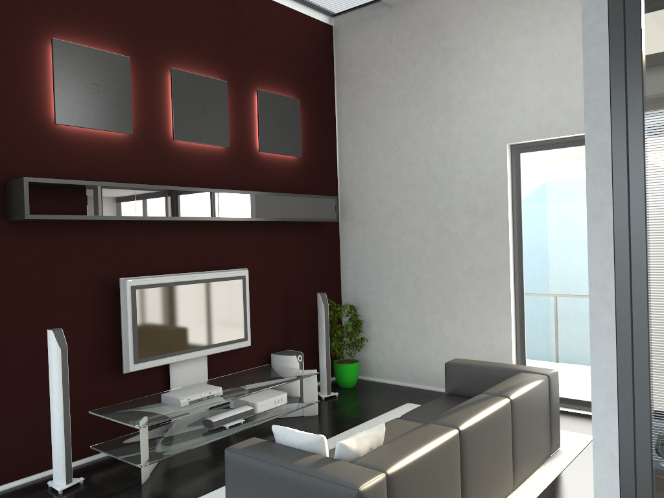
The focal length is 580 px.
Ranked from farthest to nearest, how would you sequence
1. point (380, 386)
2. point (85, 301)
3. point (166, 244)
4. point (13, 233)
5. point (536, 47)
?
point (380, 386) > point (536, 47) > point (166, 244) > point (85, 301) > point (13, 233)

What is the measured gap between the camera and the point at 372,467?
2773 millimetres

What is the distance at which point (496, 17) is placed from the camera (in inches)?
236

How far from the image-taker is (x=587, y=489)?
3925 millimetres

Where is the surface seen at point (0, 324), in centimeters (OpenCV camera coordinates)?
(-245, 56, 425)

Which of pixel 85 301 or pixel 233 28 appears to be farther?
pixel 233 28

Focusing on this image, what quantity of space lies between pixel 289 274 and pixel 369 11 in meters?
3.34

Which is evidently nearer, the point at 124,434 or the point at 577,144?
the point at 124,434

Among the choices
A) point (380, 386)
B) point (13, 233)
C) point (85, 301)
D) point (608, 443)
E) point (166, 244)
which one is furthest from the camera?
point (380, 386)

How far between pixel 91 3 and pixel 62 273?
2278mm

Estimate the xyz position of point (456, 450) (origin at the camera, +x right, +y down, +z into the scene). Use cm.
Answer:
(70, 114, 324)

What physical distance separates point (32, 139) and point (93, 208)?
70 cm

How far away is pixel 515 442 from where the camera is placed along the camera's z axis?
12.8 ft

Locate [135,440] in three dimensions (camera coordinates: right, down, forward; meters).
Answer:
(-1.64, 1.60, 4.80)

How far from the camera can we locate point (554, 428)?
4.51 m

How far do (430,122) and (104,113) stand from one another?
11.4 feet

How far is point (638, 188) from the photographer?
113 cm

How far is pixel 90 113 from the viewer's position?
4.76 meters

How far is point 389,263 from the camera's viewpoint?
22.8ft

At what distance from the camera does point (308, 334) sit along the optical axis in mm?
6914

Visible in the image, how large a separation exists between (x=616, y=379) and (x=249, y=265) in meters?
5.23

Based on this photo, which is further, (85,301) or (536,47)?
(536,47)

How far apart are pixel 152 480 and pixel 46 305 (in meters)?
1.58
